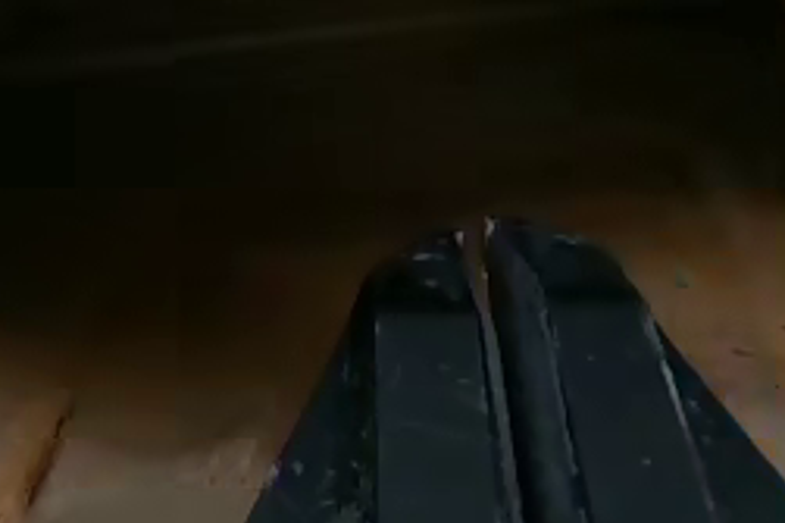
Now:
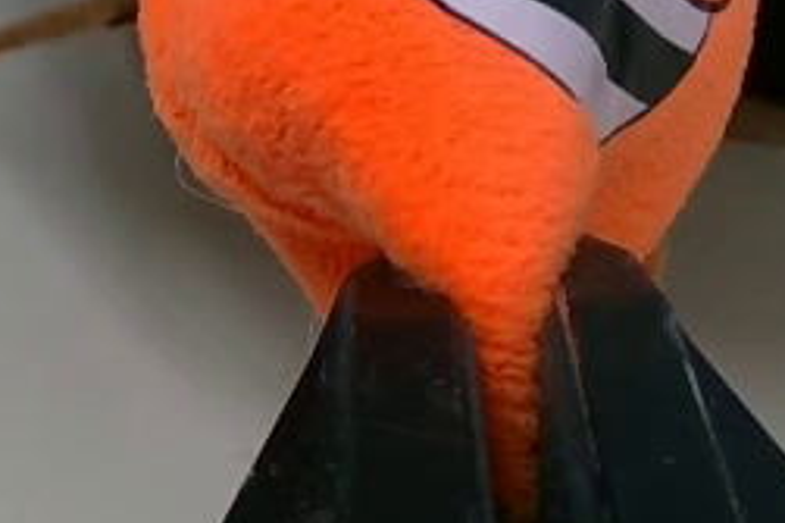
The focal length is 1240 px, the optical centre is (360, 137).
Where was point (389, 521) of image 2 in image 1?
on the gripper
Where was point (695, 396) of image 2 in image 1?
on the gripper
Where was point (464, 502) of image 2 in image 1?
on the gripper
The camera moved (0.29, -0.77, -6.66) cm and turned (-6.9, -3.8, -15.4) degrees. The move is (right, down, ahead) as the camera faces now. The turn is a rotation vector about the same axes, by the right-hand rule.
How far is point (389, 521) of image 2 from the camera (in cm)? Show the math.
Same point in image 1: it moves with the camera, so can't triangulate
Depth ≈ 6.4 cm
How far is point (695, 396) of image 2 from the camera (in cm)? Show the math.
Same point in image 1: it moves with the camera, so can't triangulate
Depth ≈ 7.2 cm
